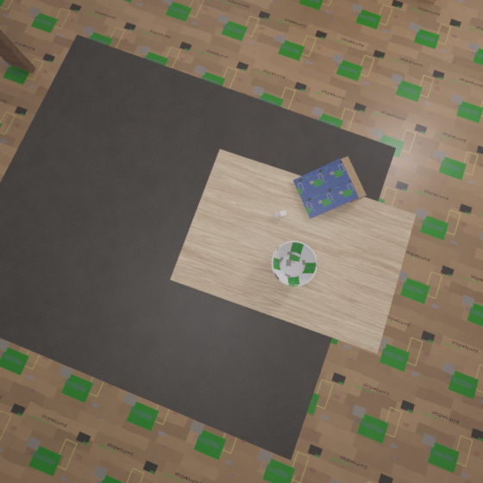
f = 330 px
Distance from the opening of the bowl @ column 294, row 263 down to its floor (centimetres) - 4 cm
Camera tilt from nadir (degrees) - 9 deg
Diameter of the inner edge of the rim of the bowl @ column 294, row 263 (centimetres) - 11 cm
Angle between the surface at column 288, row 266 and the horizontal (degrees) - 0 deg
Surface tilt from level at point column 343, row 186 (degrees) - 14 deg
